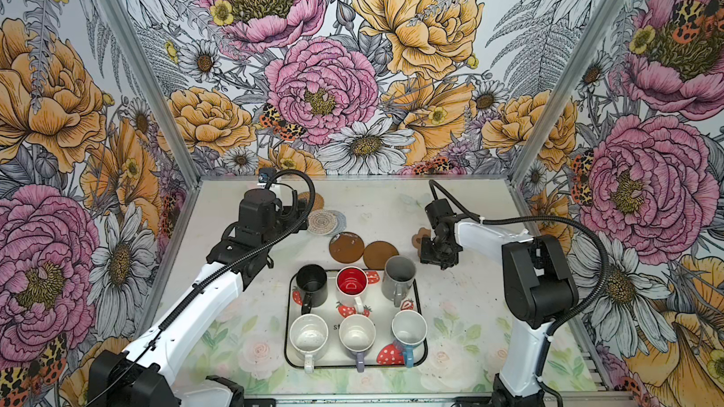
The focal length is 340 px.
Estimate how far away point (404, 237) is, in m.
1.08
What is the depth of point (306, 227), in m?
0.75
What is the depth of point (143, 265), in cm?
96.5
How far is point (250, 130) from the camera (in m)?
1.14
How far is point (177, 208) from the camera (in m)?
1.19
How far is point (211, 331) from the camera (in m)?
0.88
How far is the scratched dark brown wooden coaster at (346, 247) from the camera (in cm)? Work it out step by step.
Opposite edges: (329, 253), (364, 241)
True size ≈ 11.4 cm
Size in the image = √((364 − 329)² + (253 − 241)²) = 37 px
Distance = focal length × true size / size in the image = 340 × 11.4 / 37 = 104.8 cm
